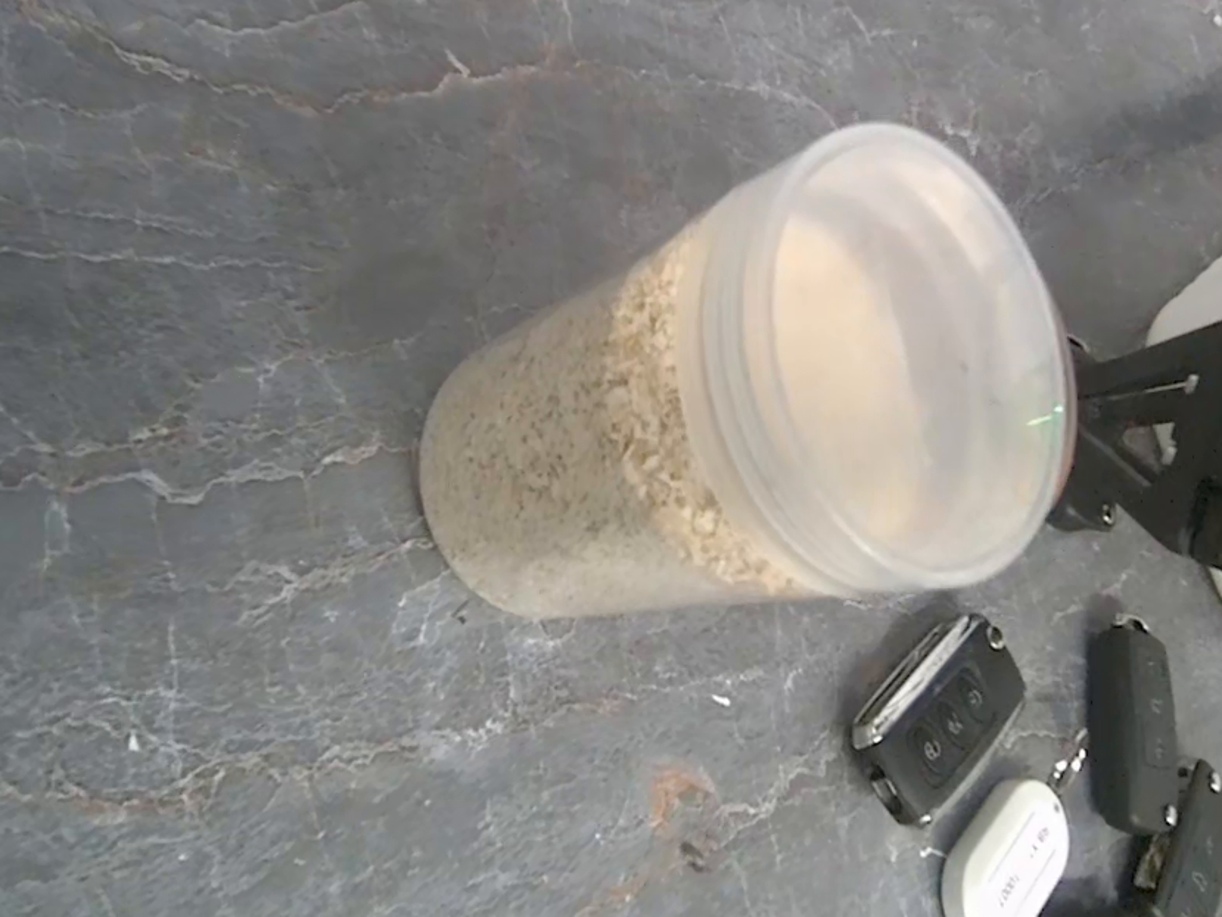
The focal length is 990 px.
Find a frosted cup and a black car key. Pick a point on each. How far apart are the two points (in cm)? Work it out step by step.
Frosted cup: at (771, 420), depth: about 12.6 cm
Black car key: at (929, 727), depth: about 27.7 cm
Gap across the image: about 10.1 cm
Depth gap = 27.7 - 12.6 = 15.1 cm
Straight-line distance = sqrt(gap across the image^2 + depth gap^2) = sqrt(10.1^2 + 15.1^2) = 18.2 cm
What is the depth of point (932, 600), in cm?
31.4
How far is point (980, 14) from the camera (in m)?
0.390
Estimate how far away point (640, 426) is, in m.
0.149
